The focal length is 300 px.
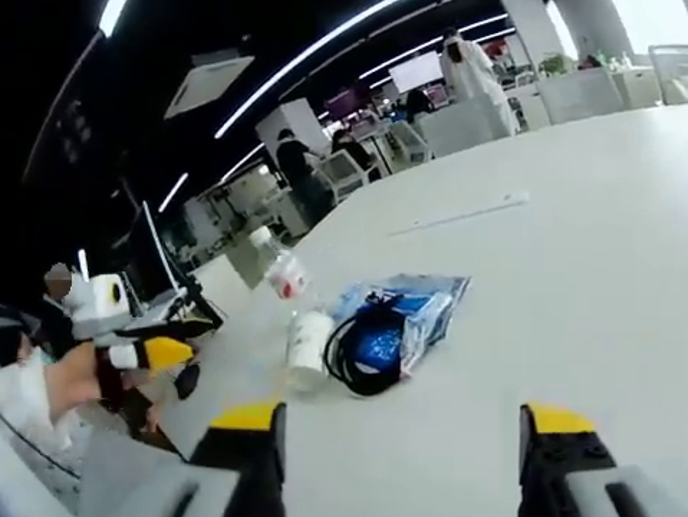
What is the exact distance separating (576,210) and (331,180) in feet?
9.975

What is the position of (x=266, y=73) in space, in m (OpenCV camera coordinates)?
(-1.372, -2.947, 4.102)

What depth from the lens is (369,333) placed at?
14.17 inches

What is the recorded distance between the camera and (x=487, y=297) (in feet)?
1.047

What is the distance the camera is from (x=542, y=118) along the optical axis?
7.308 ft

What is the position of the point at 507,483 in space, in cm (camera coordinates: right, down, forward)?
(10.5, 15.6, 14.1)

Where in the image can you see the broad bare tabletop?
(672,286)

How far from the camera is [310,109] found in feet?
19.707

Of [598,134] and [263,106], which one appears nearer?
[598,134]

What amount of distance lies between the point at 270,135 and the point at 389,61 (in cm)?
279.4

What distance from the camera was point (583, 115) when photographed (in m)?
0.989

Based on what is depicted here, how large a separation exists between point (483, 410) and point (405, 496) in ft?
0.319

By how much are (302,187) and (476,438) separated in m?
3.879

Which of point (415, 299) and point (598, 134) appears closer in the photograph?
point (415, 299)

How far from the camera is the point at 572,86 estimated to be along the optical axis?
969mm

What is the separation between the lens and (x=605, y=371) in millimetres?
158

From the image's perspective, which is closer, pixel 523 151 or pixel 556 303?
pixel 556 303

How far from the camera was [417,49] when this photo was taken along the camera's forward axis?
454.7 centimetres
